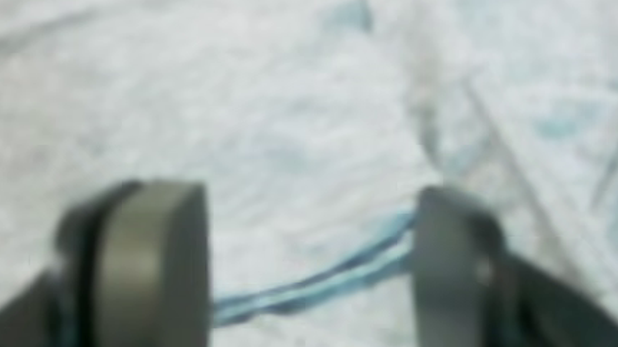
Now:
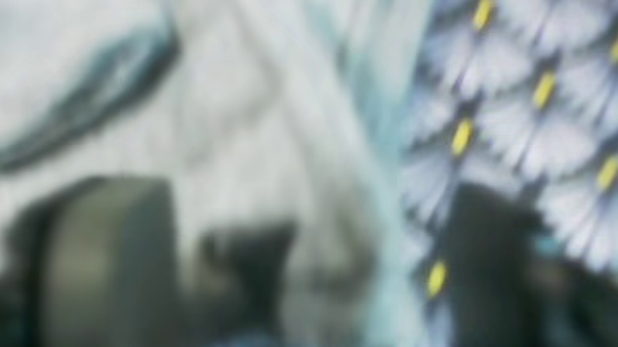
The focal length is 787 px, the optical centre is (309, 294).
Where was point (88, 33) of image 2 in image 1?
[372, 187]
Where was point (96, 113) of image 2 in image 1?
[375, 268]
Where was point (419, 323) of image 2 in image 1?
out of view
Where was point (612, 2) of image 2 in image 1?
out of view
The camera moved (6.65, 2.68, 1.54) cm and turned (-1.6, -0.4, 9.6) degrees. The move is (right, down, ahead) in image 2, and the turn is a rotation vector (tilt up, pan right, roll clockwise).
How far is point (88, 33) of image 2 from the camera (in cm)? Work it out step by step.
Match in image 1: (372, 187)
Lens distortion: small
With the camera's turn undone = (372, 187) rotated by (1.6, 0.4, -9.6) degrees = (357, 155)
Parallax in x = 357 − 88 = 269 px
Pixels from centre = 357 − 309 = 48 px
Depth = (focal length × move right − pixels from centre × move ahead) ÷ parallax = (787 × 6.65 − 48 × 1.54) ÷ 269 = (5233.55 − 73.92) ÷ 269 = 5159.63 ÷ 269 = 19.2 cm
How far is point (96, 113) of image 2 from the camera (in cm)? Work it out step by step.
Match in image 1: (375, 268)
Lens distortion: small
With the camera's turn undone = (375, 268) rotated by (1.6, 0.4, -9.6) degrees = (374, 235)
Parallax in x = 374 − 96 = 278 px
Pixels from centre = 374 − 309 = 65 px
Depth = (focal length × move right − pixels from centre × move ahead) ÷ parallax = (787 × 6.65 − 65 × 1.54) ÷ 278 = (5233.55 − 100.1) ÷ 278 = 5133.45 ÷ 278 = 18.5 cm
